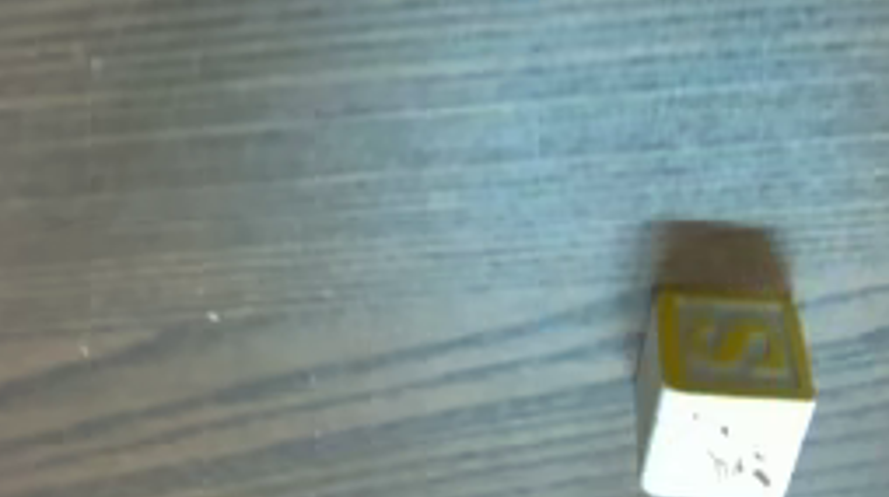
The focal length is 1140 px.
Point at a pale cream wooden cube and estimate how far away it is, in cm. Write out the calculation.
Position in the image: (729, 400)
Opposite edges: (640, 391), (815, 403)
Apparent span = √((815 - 640)² + (403 - 391)²) = 175 px
Actual span ≈ 3.3 cm
Distance from the camera = focal length · actual span / apparent span = 1140 · 3.3 / 175 = 21.5 cm
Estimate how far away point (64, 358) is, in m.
0.25
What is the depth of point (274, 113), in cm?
21.3
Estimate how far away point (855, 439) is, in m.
0.26
